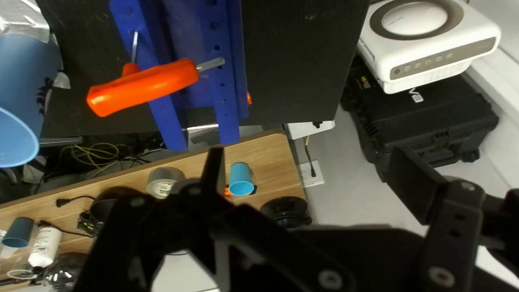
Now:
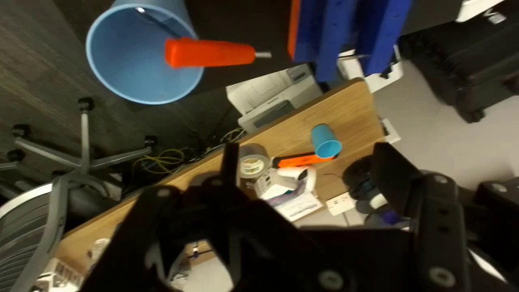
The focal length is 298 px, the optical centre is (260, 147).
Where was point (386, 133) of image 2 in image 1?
[311, 175]
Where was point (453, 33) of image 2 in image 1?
[381, 101]
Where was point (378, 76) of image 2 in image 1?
[311, 123]
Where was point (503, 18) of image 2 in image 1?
[422, 99]
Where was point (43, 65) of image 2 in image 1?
out of view
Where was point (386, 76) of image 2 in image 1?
[317, 125]
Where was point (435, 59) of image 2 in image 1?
[363, 120]
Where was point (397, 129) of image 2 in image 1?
[323, 173]
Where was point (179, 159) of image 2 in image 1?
[113, 155]
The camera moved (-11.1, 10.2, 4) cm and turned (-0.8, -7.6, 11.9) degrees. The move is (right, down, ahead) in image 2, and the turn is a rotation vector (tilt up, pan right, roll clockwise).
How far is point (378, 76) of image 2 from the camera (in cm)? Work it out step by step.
In image 1: (311, 123)
Lens distortion: small
Corrected for the turn = (311, 123) rotated by (0.8, 7.6, -11.9) degrees = (346, 104)
Disparity in x = 346 - 378 = -32 px
Pixels from centre = 346 - 260 = 86 px
Depth = (focal length * move right - pixels from centre * move ahead) / disparity = (298 * (-11.1) - 86 * 4) / (-32) = (-3307.8 - 344) / (-32) = -3651.8 / (-32) = 114.1 cm
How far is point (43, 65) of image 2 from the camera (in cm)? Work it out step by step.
In image 1: out of view, so can't triangulate
Estimated depth ~ 133.4 cm
